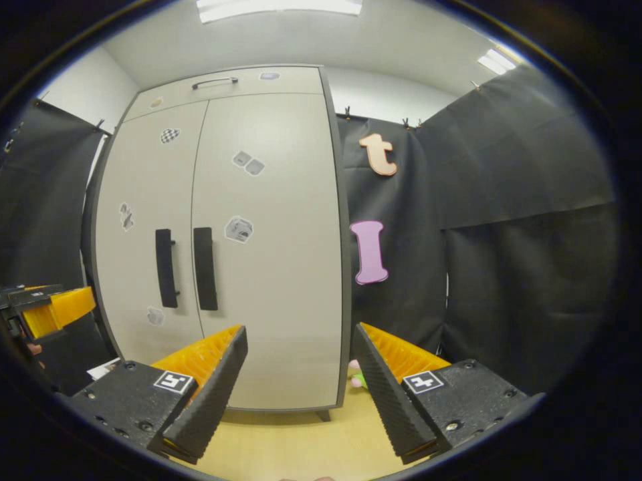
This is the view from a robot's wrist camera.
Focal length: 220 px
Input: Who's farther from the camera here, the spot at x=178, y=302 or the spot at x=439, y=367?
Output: The spot at x=178, y=302 is deeper.
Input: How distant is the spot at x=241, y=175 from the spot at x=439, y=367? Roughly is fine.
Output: The distance is about 382 millimetres.
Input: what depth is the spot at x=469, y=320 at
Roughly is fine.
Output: Estimated at 814 millimetres.
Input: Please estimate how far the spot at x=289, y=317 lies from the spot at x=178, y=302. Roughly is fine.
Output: Looks like 207 millimetres.
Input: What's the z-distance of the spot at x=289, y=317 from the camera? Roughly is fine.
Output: Depth: 342 millimetres.
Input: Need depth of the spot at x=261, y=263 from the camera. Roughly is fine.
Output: Estimated at 337 millimetres.
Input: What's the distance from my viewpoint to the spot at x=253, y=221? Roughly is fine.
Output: Maybe 337 millimetres.
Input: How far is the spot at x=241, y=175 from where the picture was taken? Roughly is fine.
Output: Around 336 millimetres.
